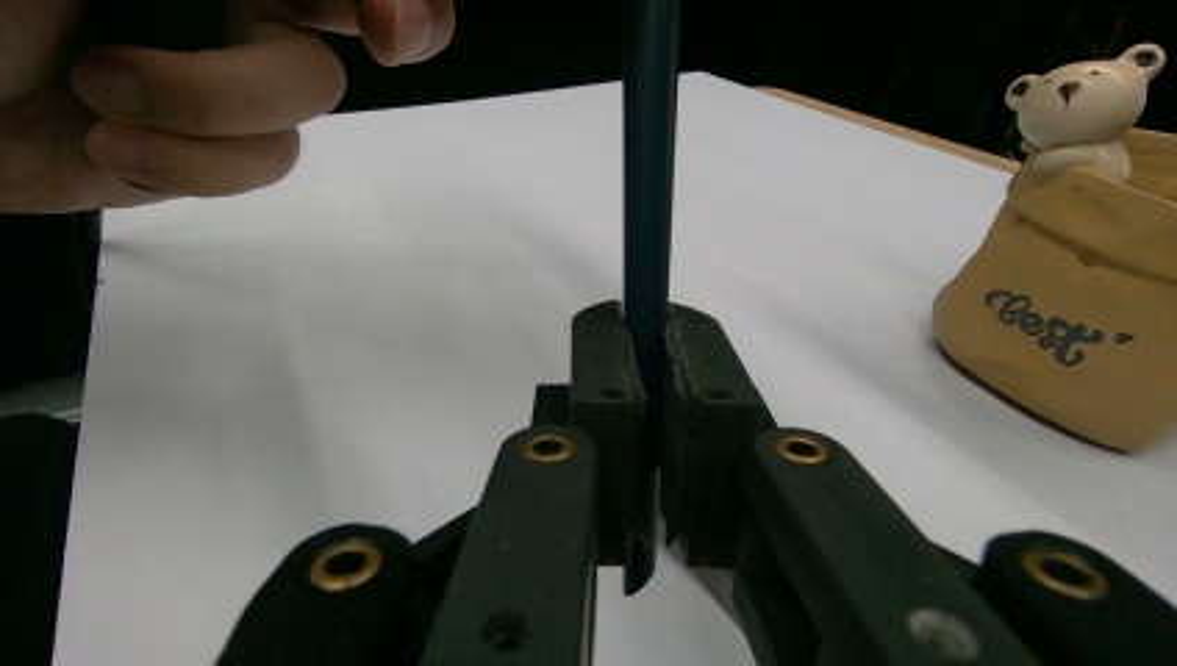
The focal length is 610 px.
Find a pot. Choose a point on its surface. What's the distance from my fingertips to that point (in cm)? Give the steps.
Where the fingertips would meet: at (635, 368), depth ≈ 11.2 cm
Pot: at (1075, 320), depth ≈ 17.4 cm
Ahead = object depth − fingertip depth = 17.4 − 11.2 = 6.2 cm
Right of the fingertips ≈ 13.3 cm
Down from the fingertips ≈ -1.0 cm
Distance = √(ahead² + right² + down²) = √(6.2² + 13.3² + (-1.0)²) = 14.7 cm
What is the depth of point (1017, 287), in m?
0.186
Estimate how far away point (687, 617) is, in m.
0.139
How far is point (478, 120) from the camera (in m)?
0.447
